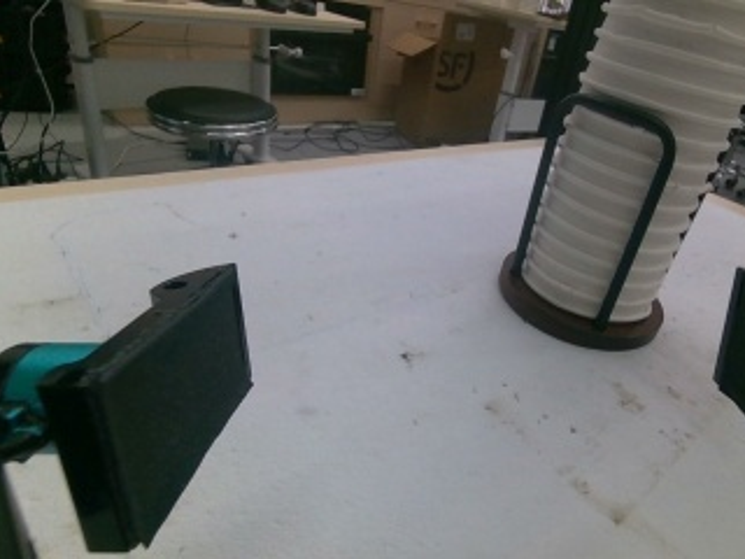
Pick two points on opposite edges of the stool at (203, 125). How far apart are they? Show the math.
True span: about 27.5 cm
Edges: (157, 125), (273, 125)
Span in pixels = 273 - 157 = 116 px
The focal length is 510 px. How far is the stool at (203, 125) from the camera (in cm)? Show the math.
Depth = focal length * true span / span in pixels = 510 * 27.5 / 116 = 120.9 cm
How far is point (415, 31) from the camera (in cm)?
272.3
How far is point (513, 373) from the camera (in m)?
0.264
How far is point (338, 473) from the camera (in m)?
0.196
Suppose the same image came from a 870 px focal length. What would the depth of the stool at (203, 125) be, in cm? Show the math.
Depth = focal length * true span / span in pixels = 870 * 27.5 / 116 = 206.2 cm
